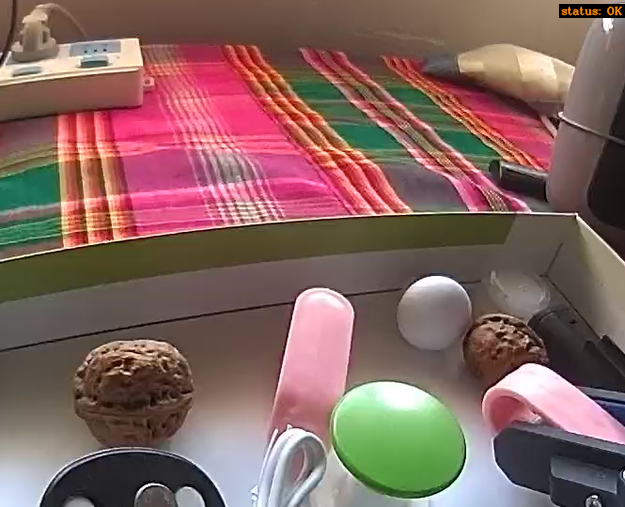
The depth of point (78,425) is 5.8 inches.
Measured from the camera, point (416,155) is 13.4 inches away.
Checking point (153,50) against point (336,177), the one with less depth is point (336,177).
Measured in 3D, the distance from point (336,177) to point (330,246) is 4.1 inches.
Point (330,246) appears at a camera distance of 7.7 inches.
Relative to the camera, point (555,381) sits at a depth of 6.0 inches.
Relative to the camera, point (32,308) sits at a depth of 6.4 inches.
